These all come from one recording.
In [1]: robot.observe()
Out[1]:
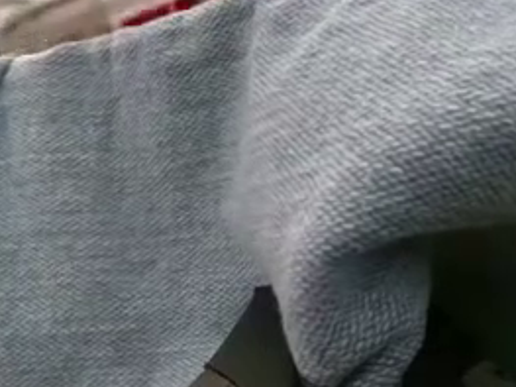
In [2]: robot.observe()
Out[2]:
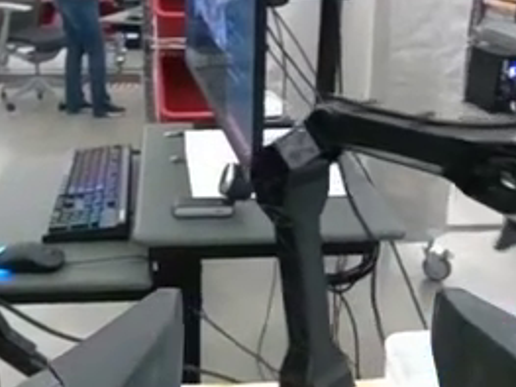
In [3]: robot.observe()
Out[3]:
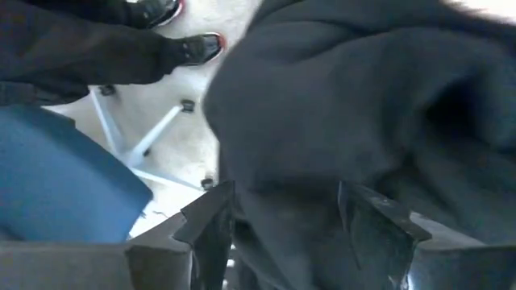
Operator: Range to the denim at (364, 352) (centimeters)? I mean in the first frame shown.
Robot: 7.7
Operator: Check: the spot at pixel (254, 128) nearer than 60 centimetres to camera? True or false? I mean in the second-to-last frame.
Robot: False
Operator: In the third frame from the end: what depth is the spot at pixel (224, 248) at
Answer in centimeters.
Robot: 11.3
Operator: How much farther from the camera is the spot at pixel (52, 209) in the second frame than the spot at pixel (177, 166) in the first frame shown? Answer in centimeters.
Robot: 111.0
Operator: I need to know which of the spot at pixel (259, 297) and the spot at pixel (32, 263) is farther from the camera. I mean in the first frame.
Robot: spot at pixel (32, 263)
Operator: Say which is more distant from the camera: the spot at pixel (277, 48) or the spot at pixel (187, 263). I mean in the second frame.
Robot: spot at pixel (277, 48)
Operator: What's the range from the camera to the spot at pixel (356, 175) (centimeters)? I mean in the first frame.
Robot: 7.9
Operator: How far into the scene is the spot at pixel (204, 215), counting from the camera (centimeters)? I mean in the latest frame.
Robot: 7.2
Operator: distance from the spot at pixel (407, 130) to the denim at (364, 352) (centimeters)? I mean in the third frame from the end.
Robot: 2.7
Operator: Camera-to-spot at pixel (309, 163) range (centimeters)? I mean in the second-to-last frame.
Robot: 63.0
